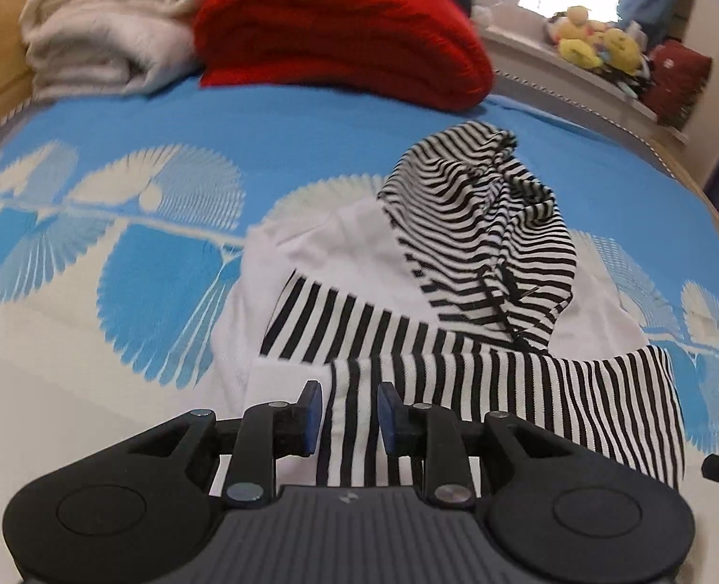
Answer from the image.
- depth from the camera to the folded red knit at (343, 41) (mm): 511
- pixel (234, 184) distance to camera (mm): 380
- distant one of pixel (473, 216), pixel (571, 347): pixel (473, 216)
